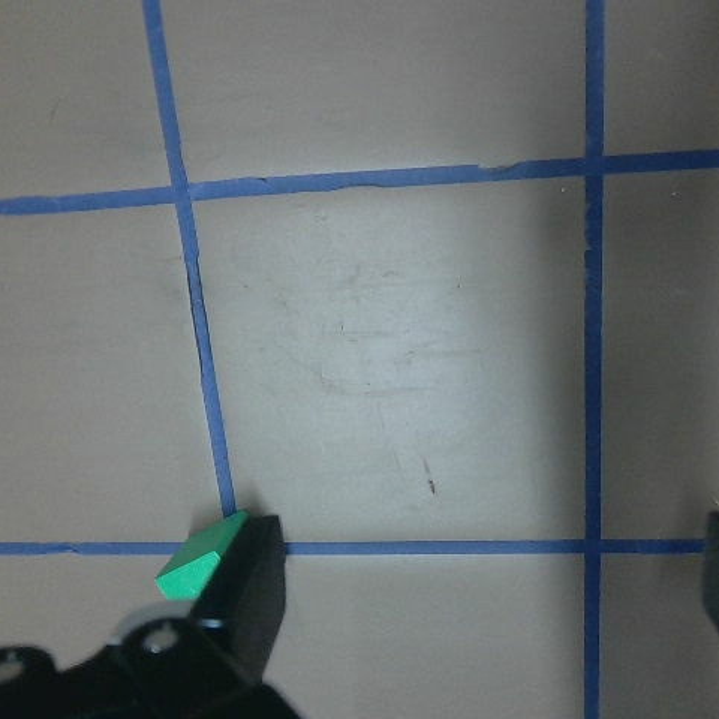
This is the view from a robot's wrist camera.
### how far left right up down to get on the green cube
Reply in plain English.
Before approaching the green cube, the arm must first move 6.8in left and 5.7in down.

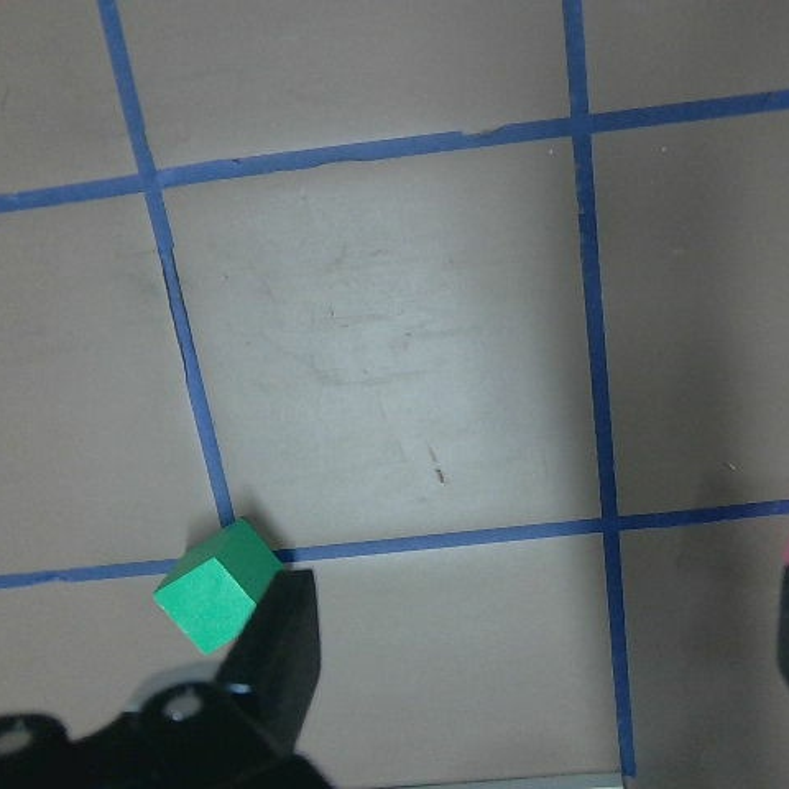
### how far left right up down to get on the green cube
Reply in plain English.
Before approaching the green cube, the arm must first move 6.9in left and 5.1in down.

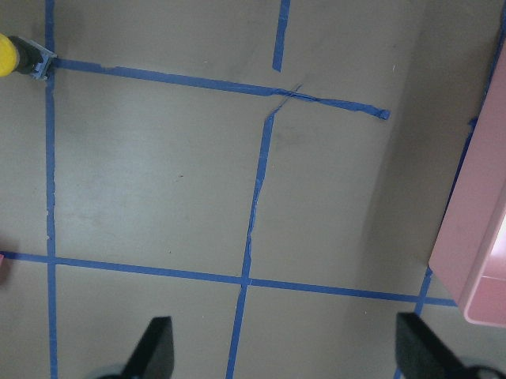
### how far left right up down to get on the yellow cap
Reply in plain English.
Before approaching the yellow cap, the arm must first move 9.0in left and 6.5in up.

